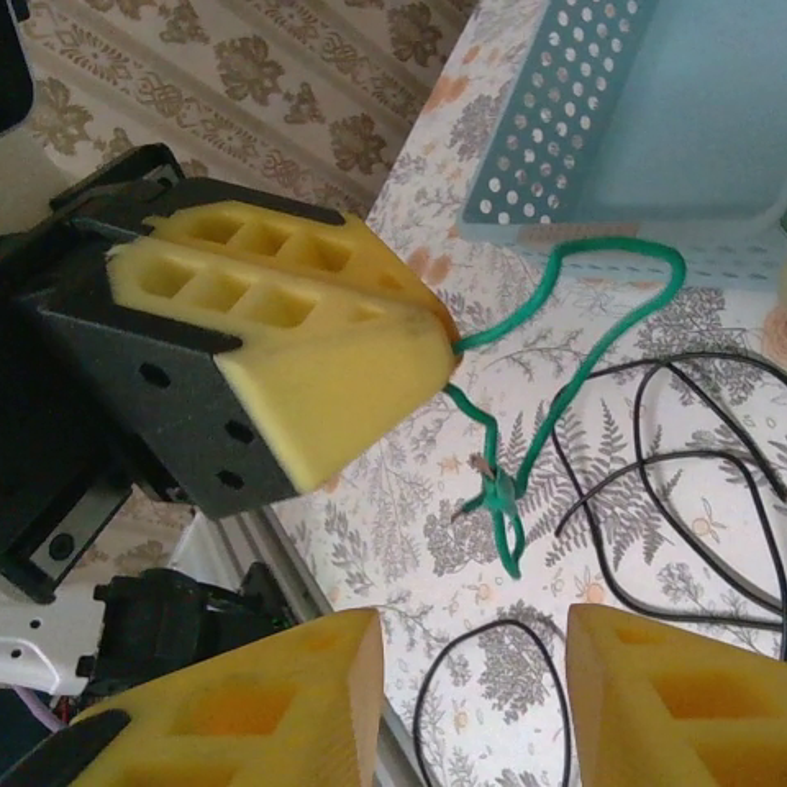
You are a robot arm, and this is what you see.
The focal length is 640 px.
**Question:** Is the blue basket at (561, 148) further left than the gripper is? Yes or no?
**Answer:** no

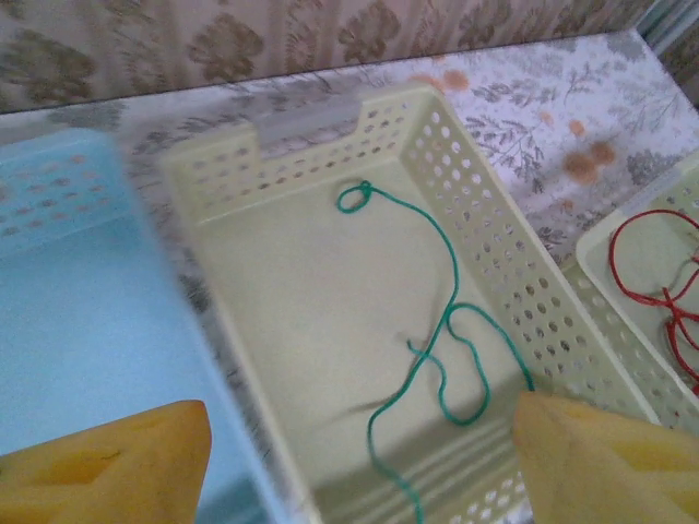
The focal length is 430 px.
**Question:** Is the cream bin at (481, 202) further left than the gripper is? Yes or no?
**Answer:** no

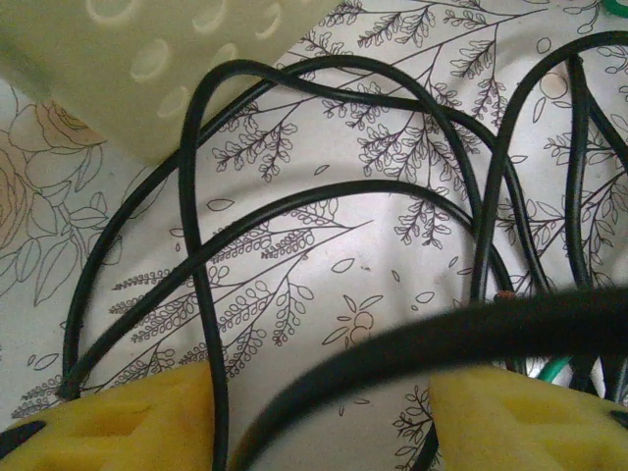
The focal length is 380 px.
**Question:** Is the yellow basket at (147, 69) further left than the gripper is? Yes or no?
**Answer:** yes

